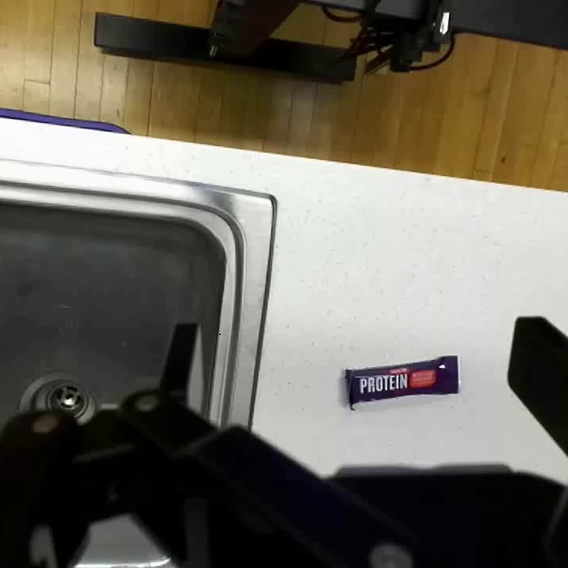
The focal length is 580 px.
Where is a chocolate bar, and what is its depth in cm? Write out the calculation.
Pixel: (404, 382)
Endpoints: (345, 389), (458, 374)
Size in pixels = sqrt((458 - 345)**2 + (389 - 374)**2) = 114 px
Actual size ~ 14.0 cm
Distance from the camera = focal length * actual size / size in pixels = 580 * 14.0 / 114 = 71.2 cm
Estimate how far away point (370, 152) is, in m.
1.507
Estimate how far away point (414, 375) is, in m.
0.676
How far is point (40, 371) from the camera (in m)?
0.754
